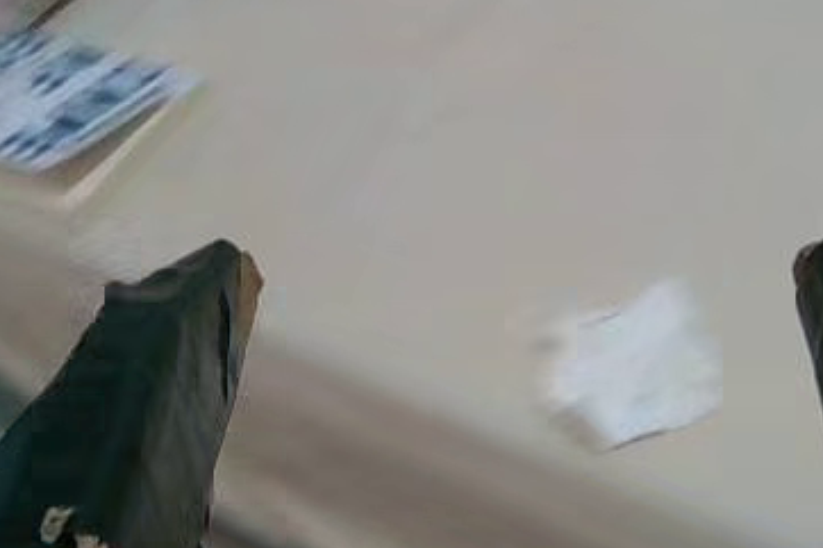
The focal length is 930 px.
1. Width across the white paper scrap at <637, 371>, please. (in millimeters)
roughly 92 millimetres
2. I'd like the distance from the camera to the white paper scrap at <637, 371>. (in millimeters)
roughly 471 millimetres
